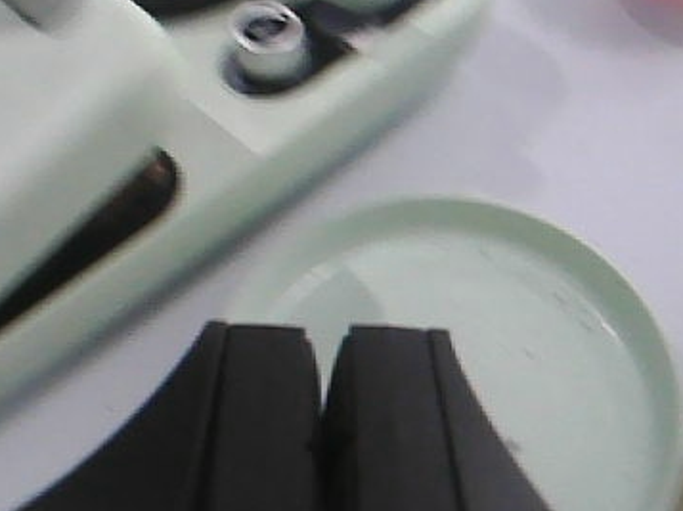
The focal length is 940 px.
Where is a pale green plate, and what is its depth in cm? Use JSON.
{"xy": [563, 355], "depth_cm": 38.8}
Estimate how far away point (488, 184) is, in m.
0.463
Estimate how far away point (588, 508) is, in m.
0.343
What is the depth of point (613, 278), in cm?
39.3
